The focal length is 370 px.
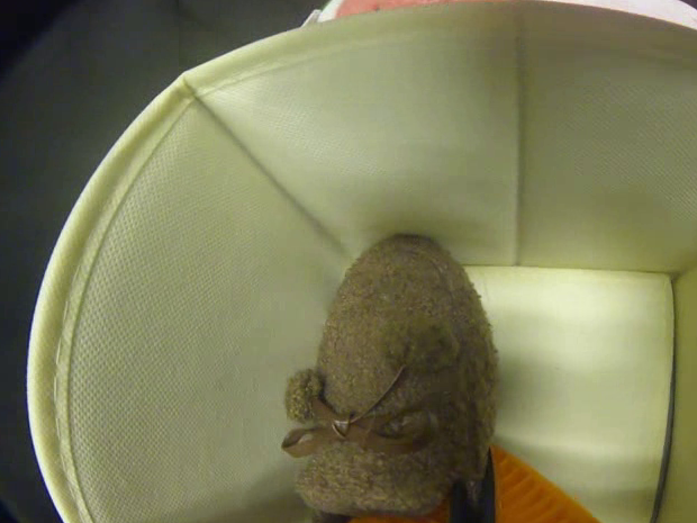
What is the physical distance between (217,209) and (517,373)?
0.163 m

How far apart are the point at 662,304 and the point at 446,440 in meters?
0.147

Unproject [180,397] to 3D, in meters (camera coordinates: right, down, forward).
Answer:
(-0.057, 0.044, 0.101)

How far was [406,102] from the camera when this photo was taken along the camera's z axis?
0.324ft

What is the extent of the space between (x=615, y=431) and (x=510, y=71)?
7.39 inches

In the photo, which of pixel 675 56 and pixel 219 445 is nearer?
pixel 675 56

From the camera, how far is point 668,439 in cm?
11.2

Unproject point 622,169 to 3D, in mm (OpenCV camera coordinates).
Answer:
(81, -37, 89)

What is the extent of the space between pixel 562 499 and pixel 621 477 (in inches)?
3.76

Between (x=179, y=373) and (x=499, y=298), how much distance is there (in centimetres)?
16.1

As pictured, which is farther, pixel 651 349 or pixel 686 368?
pixel 651 349

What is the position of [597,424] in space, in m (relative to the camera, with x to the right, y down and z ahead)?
(0.119, 0.094, 0.135)

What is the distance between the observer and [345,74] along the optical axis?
0.094m

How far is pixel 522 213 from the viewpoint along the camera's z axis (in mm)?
131

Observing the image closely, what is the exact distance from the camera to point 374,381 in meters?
0.124

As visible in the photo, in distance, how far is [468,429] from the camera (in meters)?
0.105

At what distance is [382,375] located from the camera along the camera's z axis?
0.406ft

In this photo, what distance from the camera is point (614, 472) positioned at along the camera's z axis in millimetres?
119

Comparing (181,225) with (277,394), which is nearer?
(181,225)

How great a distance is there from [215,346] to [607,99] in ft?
0.470

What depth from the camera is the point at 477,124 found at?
3.84 inches
